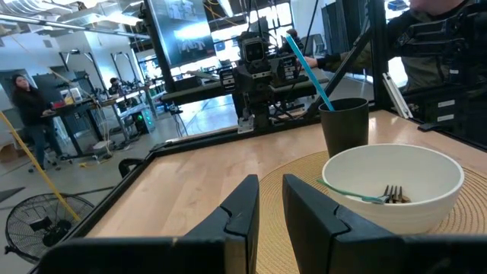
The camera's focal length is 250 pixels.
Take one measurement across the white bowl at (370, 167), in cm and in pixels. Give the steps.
Real size: about 14.8 cm
Edges: (339, 153), (451, 209)
Size in pixels = sqrt((451 - 339)^2 + (209 - 153)^2) = 125 px
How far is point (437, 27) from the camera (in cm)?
70.6
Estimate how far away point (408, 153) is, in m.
0.339
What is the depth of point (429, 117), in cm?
72.0
